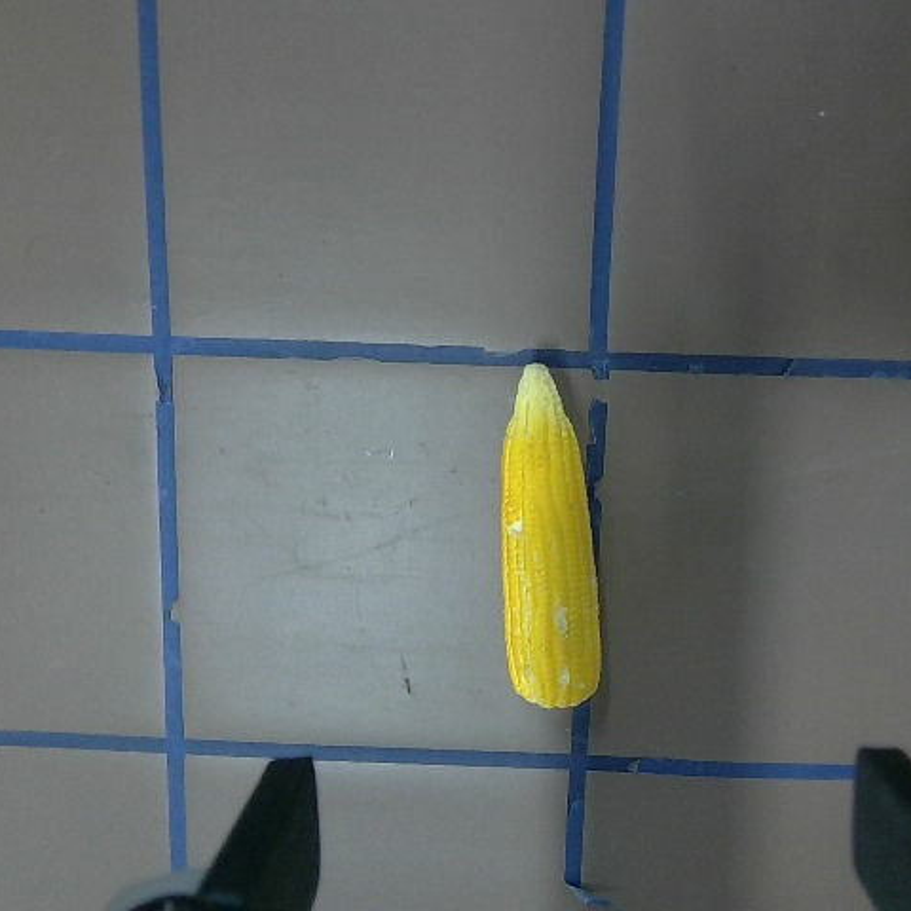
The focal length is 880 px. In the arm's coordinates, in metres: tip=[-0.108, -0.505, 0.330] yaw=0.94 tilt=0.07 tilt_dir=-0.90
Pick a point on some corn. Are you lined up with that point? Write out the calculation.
Corn: pixel (553, 640)
Going straight down, the gripper lands at: (545, 470)
Offset right in the image ≈ 0.003 m
Offset up in the image ≈ -0.088 m
Image right, in the arm's axes = (cos(yaw), sin(yaw)) = (cos(0.94), sin(0.94)) = (0.590, 0.808)
Image up, in the arm's axes = (-sin(yaw), cos(yaw)) = (-0.808, 0.590)
Move = offset right · image right + offset up · image up = 0.003 · (0.590, 0.808) + (-0.088) · (-0.808, 0.590) = (0.073, -0.049) m
Goal = tip + move = (-0.108, -0.505) + (0.073, -0.049) = (-0.035, -0.554) m
Distance to move = √(0.073² + (-0.049)²) = 0.088 m
Lined up (within 0.02 m)? 0.088 ≥ 0.02, so no
